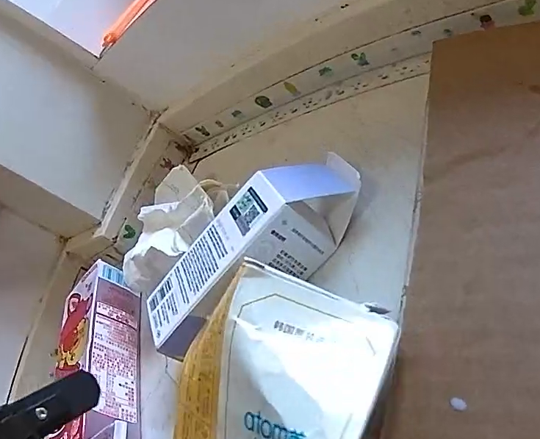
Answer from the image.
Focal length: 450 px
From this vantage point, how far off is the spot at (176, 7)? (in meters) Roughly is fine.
~0.26 m.

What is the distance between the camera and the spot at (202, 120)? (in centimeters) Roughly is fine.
~34 cm.

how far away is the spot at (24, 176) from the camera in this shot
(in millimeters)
~288 mm.

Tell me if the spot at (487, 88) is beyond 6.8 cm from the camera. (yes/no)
Yes.

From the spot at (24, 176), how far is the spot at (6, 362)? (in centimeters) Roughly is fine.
~16 cm.

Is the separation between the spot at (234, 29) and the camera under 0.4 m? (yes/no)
Yes.

